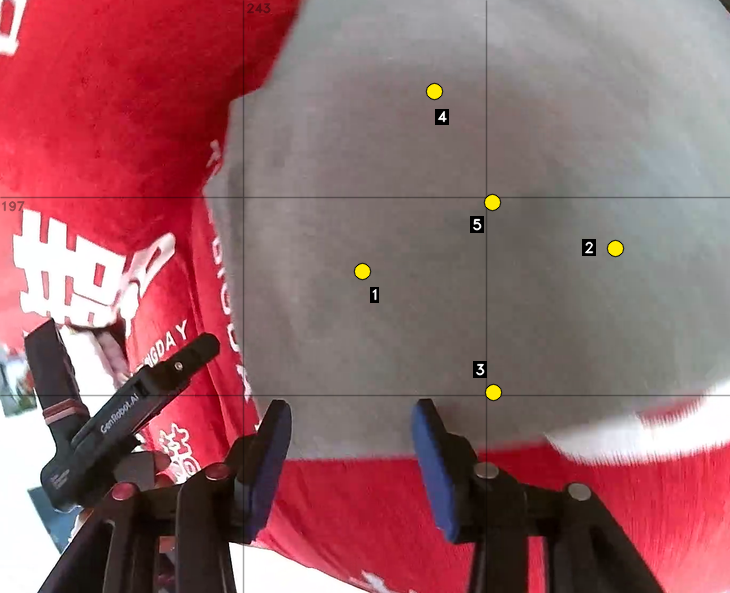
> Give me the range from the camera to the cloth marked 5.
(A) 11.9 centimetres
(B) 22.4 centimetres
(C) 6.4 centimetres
(A) 11.9 centimetres
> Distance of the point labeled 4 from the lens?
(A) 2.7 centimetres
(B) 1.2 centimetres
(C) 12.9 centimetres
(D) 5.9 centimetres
(C) 12.9 centimetres
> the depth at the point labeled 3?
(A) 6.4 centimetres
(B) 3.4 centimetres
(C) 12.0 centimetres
(C) 12.0 centimetres
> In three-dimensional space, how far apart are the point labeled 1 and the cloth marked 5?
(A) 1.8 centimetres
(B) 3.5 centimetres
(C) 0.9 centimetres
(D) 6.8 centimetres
(D) 6.8 centimetres
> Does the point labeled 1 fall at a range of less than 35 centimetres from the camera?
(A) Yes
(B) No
(A) Yes
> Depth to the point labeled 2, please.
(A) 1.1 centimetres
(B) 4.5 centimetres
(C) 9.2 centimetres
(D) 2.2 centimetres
(C) 9.2 centimetres
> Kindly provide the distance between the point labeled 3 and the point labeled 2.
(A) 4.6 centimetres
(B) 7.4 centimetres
(B) 7.4 centimetres
